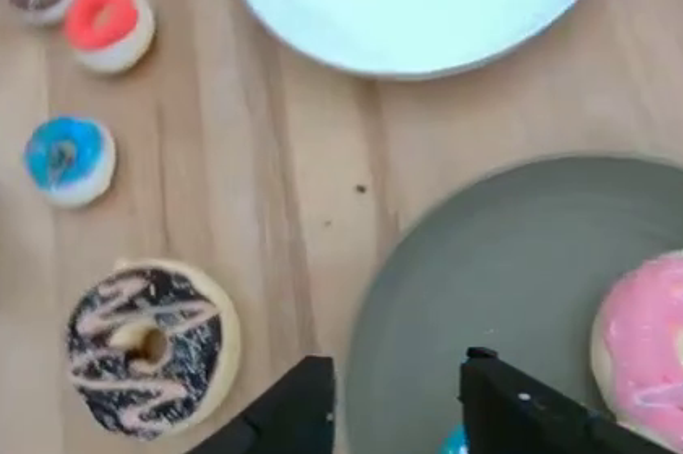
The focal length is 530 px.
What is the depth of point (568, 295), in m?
0.220
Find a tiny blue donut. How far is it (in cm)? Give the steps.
Location: (72, 151)
Edge pixels: (25, 162), (114, 162)
Span in pixels = 114 − 25 = 89 px
Real span ≈ 4.7 cm
Distance from the camera = focal length × real span / span in pixels = 530 × 4.7 / 89 = 28.0 cm
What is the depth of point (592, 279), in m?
0.219
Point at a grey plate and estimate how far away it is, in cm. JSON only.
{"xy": [500, 273], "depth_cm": 22.6}
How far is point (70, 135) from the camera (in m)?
0.270
